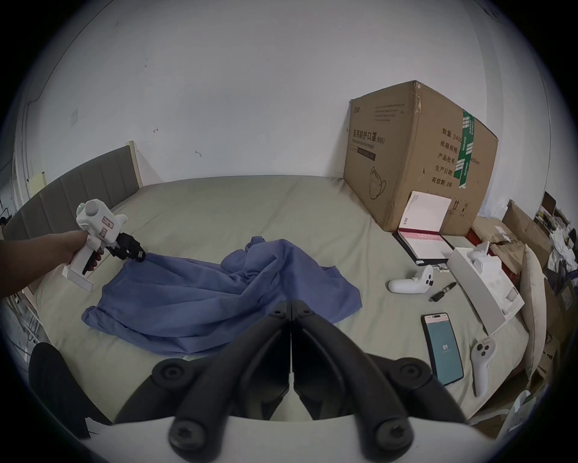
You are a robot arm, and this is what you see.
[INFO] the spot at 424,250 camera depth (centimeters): 41.6
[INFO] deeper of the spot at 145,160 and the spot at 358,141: spot at 145,160
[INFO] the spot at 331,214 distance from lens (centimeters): 59.6
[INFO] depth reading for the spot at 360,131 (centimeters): 68.8
